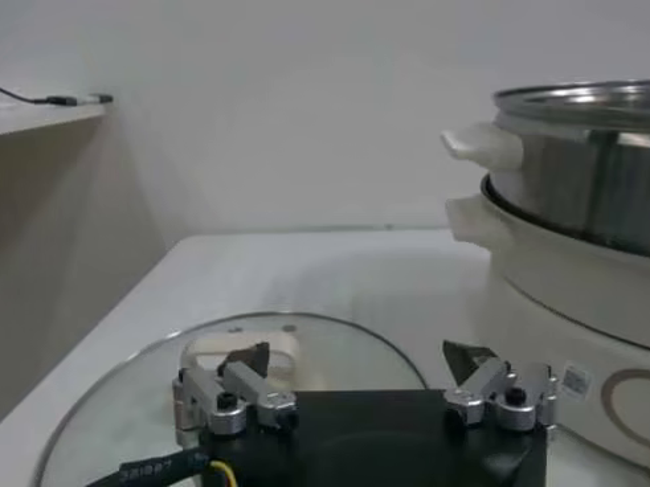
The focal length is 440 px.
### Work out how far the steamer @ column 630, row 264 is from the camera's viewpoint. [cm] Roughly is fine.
23 cm, roughly.

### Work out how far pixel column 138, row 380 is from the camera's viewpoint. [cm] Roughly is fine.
38 cm, roughly.

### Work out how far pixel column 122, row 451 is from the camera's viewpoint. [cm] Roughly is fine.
31 cm, roughly.

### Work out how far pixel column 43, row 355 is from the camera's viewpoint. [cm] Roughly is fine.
83 cm, roughly.

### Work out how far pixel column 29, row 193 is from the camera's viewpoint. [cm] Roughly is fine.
71 cm, roughly.

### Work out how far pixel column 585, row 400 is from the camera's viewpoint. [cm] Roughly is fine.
27 cm, roughly.

